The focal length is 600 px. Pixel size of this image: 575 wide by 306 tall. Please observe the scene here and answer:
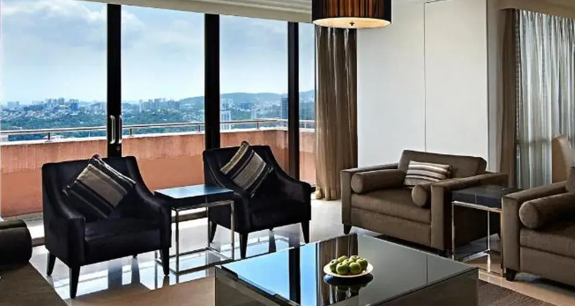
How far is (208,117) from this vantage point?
23.1ft

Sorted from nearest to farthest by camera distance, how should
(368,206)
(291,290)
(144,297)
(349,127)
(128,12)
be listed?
(291,290) → (144,297) → (368,206) → (128,12) → (349,127)

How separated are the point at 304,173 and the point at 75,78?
3.06 m

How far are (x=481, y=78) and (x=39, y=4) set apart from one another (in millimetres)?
4336

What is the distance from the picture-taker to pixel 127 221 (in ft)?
15.6

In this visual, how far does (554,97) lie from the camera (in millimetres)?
6920

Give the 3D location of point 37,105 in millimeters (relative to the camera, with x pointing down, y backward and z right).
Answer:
(-455, -6163, -2293)

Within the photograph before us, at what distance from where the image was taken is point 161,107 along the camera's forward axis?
6.76 meters

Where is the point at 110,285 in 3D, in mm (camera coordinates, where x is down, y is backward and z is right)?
(943, -4553, -1212)

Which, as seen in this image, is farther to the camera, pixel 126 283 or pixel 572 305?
pixel 126 283

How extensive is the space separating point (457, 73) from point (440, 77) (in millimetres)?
258

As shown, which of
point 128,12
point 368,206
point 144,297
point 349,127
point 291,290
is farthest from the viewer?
point 349,127

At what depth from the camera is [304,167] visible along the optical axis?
808 centimetres

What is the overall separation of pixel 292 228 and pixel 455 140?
202cm

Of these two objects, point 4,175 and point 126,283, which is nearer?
point 126,283

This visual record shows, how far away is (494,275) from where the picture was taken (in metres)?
4.17

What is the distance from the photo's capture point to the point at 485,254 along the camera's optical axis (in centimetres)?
469

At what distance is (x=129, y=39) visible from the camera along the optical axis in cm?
648

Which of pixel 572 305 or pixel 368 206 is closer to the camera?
pixel 572 305

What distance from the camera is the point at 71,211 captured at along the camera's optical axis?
4513 millimetres

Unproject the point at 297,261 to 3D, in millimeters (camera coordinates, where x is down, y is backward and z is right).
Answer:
(633, -3529, 78)

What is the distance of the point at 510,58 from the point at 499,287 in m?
3.09

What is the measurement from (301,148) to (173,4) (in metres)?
2.52
